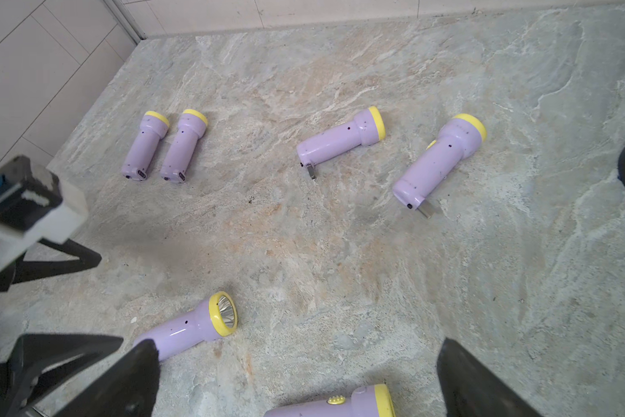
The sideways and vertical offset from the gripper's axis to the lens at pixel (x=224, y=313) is 8.2 cm to the left and 17.9 cm down.
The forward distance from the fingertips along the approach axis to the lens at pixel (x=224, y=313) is 17.3 cm.
